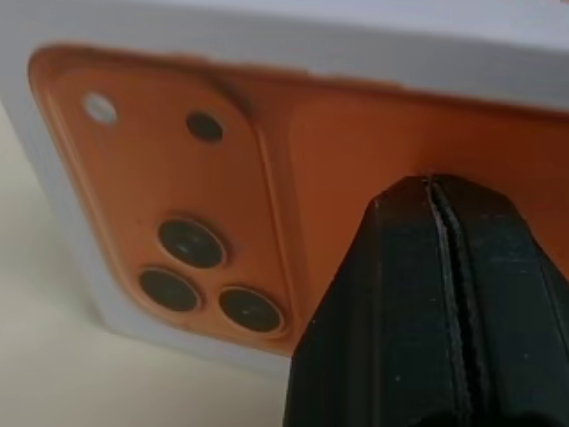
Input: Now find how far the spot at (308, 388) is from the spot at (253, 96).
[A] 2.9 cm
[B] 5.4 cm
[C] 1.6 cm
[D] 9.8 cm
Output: [B]
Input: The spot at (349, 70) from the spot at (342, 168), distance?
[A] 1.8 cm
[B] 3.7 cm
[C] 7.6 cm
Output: [A]
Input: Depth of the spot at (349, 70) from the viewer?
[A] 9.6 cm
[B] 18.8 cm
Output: [A]
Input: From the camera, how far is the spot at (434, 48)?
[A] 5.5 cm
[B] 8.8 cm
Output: [B]
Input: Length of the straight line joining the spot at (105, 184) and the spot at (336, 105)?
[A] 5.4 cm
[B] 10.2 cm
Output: [A]
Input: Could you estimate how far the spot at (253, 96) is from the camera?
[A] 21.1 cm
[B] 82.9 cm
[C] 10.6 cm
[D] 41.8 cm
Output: [C]
